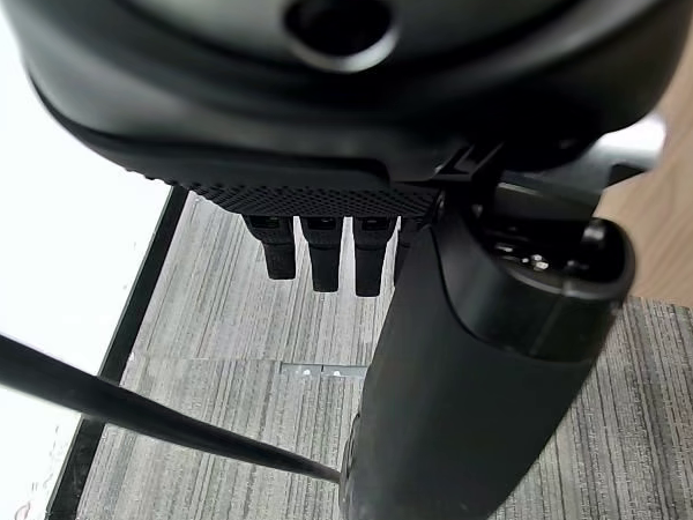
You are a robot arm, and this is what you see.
Pixel 77,205 has a depth from the camera of 0.54 m.
Pixel 259,177 and pixel 680,401 sit about 0.49 m from each other.
Pixel 259,177 lies at roughly 0.07 m from the camera.
The difference in camera distance, pixel 159,480 minus pixel 586,149, is 0.41 m.
The estimated depth of pixel 680,401 from the camera is 0.35 m.
The distance from the camera to pixel 27,257 is 0.47 m.
From the look of it, pixel 35,453 is 0.46 m from the camera.
